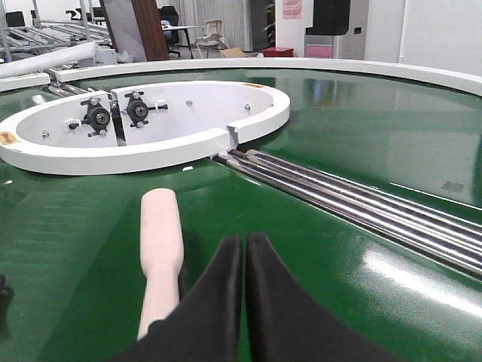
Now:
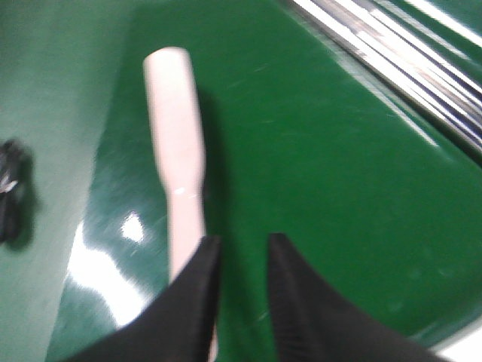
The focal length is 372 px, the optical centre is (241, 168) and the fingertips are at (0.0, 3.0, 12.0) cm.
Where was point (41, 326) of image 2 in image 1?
out of view
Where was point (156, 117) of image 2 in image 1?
[142, 229]
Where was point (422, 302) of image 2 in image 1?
out of view
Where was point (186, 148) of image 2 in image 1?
[167, 242]
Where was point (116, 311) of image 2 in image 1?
out of view
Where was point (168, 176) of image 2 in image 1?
[148, 262]
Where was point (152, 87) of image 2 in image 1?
[141, 213]
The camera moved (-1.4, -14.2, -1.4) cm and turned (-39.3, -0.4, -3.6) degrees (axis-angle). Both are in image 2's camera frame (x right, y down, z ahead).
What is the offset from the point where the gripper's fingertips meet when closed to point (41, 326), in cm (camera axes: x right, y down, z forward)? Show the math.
In image 1: out of view, so can't triangulate
Depth by eye ≈ 30.0 cm
Right of the camera ≈ -16.0 cm
Down from the camera ≈ 12.6 cm
Offset = (right, down, depth) - fingertips = (-16.0, 12.6, 30.0) - (0.0, 3.0, 12.0) = (-16.0, 9.6, 18.0) cm
Is that point where the fingertips would close? no
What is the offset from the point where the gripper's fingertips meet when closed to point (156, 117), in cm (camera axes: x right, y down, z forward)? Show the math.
In image 1: (142, 229)
Lens distortion: small
Without the rotation = (142, 229) rotated by (39.3, 0.4, 3.6) degrees = (136, -54)
Disparity in y = -54 - 117 = -171 px
Pixels from centre = -54 - 168 = -222 px
Depth = (focal length × move down - pixels from centre × move ahead) / disparity = (372 × (-14.2) - (-222) × (-1.4)) / (-171) = (-5282.4 - 310.8) / (-171) = -5593.2 / (-171) = 32.7 cm
Right of the camera = (x - centre x) × depth / focal length = (156 - 241) × 32.7 / 372 = -7.5 cm
Down from the camera = (y - centre y) × depth / focal length = (117 - 168) × 32.7 / 372 = -4.5 cm
Offset = (right, down, depth) - fingertips = (-7.5, -4.5, 32.7) - (0.0, 3.0, 12.0) = (-7.5, -7.5, 20.7) cm
Is that point where the fingertips would close? no
